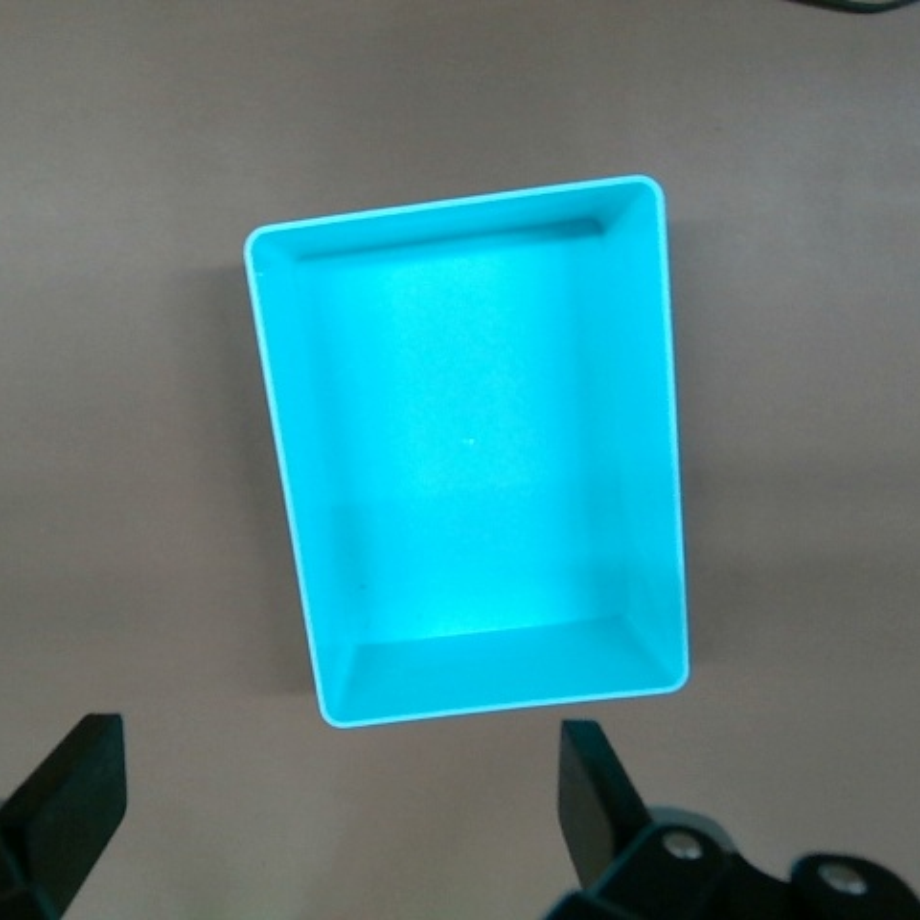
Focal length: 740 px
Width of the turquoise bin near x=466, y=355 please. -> around 239 millimeters
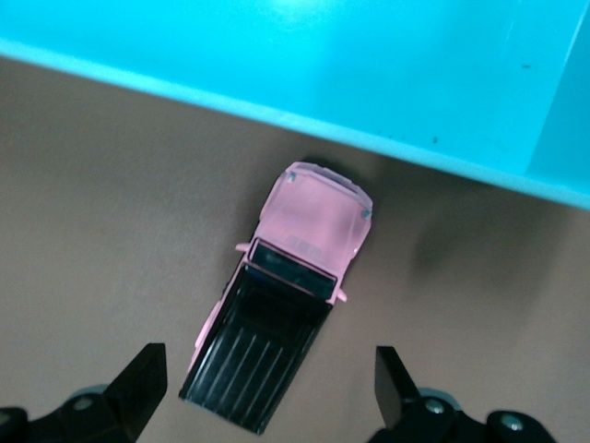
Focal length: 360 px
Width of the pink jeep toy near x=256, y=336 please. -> around 45 millimeters
